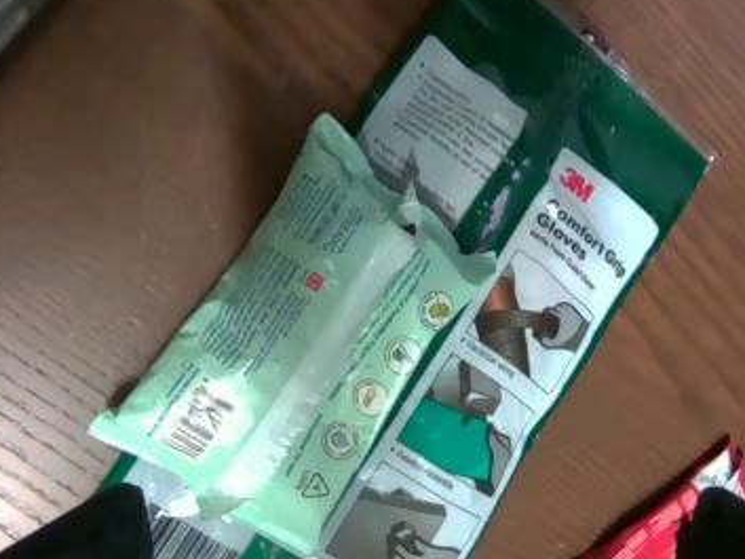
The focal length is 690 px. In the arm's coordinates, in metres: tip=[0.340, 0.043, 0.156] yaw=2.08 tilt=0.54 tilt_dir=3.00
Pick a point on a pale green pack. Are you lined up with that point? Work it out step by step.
Pale green pack: pixel (260, 403)
Going straight down, the gripper lands at: (266, 373)
Gap right in the picture ~ -0.001 m
Gap up in the picture ~ -0.011 m
Picture right, in the arm's axes = (cos(yaw), sin(yaw)) = (cos(2.08), sin(2.08)) = (-0.487, 0.873)
Picture up, in the arm's axes = (-sin(yaw), cos(yaw)) = (-0.873, -0.487)
Move = gap right * picture right + gap up * picture up = -0.001 * (-0.487, 0.873) + (-0.011) * (-0.873, -0.487) = (0.010, 0.004) m
Goal = tip + move = (0.340, 0.043) + (0.010, 0.004) = (0.350, 0.047) m
Distance to move = sqrt(0.010**2 + 0.004**2) = 0.011 m
Lined up (within 0.02 m)? 0.011 < 0.02, so yes
